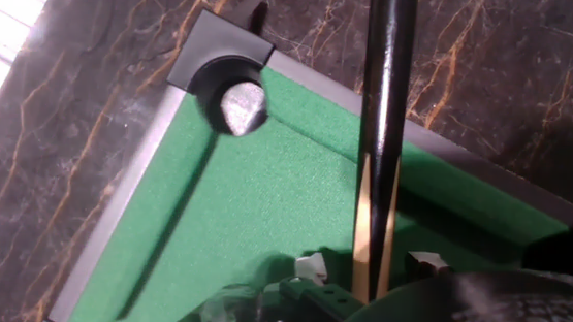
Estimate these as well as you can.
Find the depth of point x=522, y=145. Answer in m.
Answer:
0.282 m
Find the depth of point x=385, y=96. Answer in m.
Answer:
0.178 m
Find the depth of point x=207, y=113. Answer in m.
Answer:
0.227 m
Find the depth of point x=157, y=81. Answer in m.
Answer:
0.289 m
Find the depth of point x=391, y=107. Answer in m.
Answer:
0.179 m
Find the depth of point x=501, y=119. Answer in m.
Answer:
0.283 m
